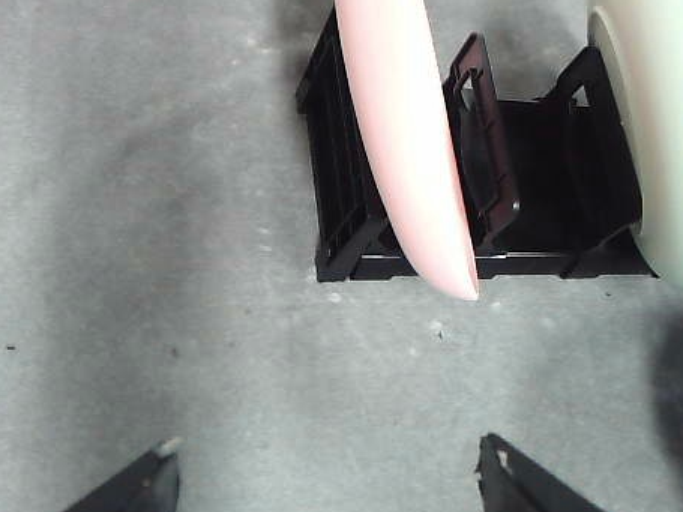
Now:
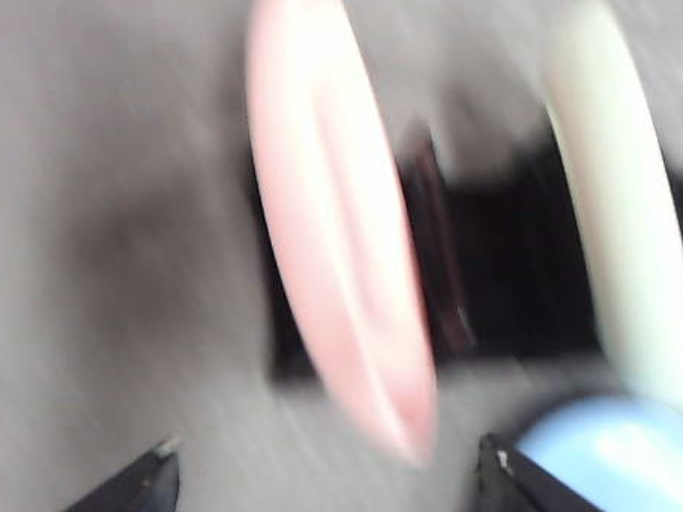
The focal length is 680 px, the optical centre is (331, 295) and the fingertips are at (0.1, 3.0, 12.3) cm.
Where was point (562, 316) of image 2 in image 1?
[605, 230]
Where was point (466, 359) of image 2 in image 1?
[510, 273]
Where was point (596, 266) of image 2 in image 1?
[647, 170]
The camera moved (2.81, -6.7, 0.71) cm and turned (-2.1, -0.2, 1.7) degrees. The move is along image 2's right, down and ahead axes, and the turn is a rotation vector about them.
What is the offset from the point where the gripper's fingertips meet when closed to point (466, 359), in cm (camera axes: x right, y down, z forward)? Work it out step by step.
In image 1: (510, 273)
Lens distortion: small
With the camera's turn undone = (510, 273) rotated by (2.1, 0.2, -1.7) degrees = (512, 243)
Parallax in y = 243 - 359 = -116 px
Pixels from centre = 243 - 295 = -52 px
Depth = (focal length · move down - pixels from centre · move ahead) / parallax = (680 · (-6.7) - (-52) · 0.71) / (-116) = (-4556 - (-36.92)) / (-116) = -4519.08 / (-116) = 39.0 cm
Right of the camera = (x - centre x) · depth / focal length = (466 - 331) · 39.0 / 680 = 7.7 cm
Down from the camera = (y - centre y) · depth / focal length = (359 - 295) · 39.0 / 680 = 3.7 cm
Offset = (right, down, depth) - fingertips = (7.7, 3.7, 39.0) - (0.1, 3.0, 12.3) = (7.6, 0.7, 26.7) cm
Would the fingertips close on that exact spot? no
